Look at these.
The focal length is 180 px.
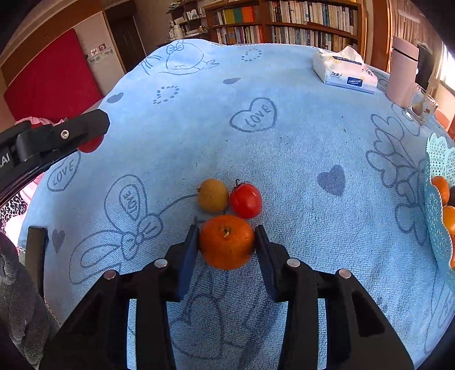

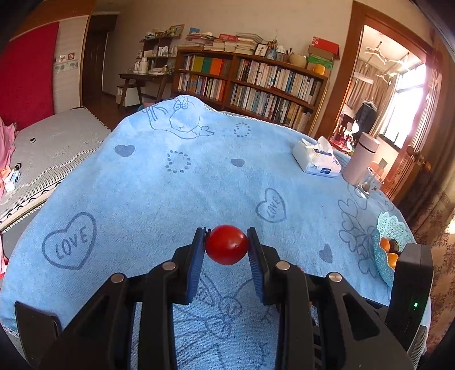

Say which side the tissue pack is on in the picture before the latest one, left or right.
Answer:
right
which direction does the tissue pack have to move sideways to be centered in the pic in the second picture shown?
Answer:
left
